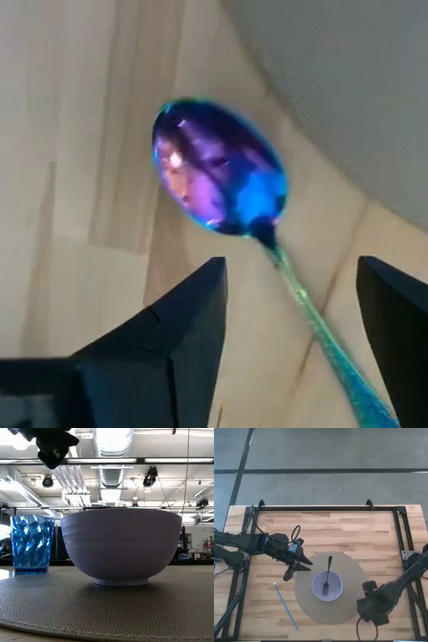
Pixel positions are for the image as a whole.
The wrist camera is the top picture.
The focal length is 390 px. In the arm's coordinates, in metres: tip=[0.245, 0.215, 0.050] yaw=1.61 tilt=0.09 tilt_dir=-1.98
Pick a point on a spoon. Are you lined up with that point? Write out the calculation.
Spoon: pixel (217, 166)
Going straight down, the gripper lands at: (300, 201)
Offset right in the image: about -0.033 m
Offset up in the image: about 0.021 m
Image right, in the arm's axes = (cos(yaw), sin(yaw)) = (cos(1.61), sin(1.61)) = (-0.039, 0.999)
Image up, in the arm's axes = (-sin(yaw), cos(yaw)) = (-0.999, -0.039)
Move = offset right * image right + offset up * image up = -0.033 * (-0.039, 0.999) + 0.021 * (-0.999, -0.039) = (-0.020, -0.034) m
New position = tip + move = (0.245, 0.215) + (-0.020, -0.034) = (0.225, 0.181) m
Distance to move = sqrt((-0.020)^2 + (-0.034)^2) = 0.039 m
Lined up (within 0.02 m)? 0.039 >= 0.02, so no
